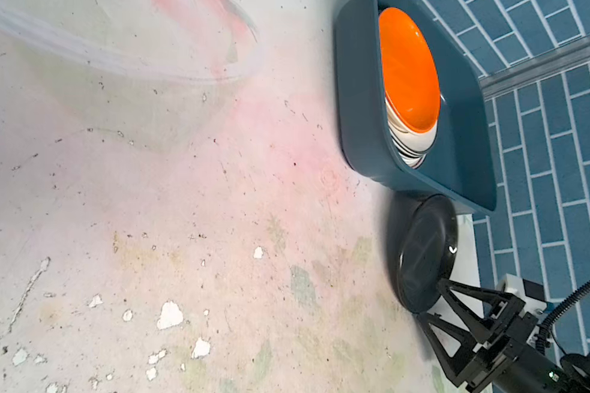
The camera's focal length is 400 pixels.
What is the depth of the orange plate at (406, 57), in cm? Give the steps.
Real size ≈ 14.8 cm
Edges: (401, 10), (418, 132)
Apparent size = √((418 - 401)² + (132 - 10)²) = 123 px
Depth = focal length × real size / apparent size = 400 × 14.8 / 123 = 48.1 cm
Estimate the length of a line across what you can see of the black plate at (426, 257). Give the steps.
Real size ≈ 14.6 cm
Edges: (410, 311), (443, 196)
Apparent size = √((443 - 410)² + (311 - 196)²) = 120 px
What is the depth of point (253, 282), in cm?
35.3
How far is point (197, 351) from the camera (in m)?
0.303
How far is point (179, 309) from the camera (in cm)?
30.0
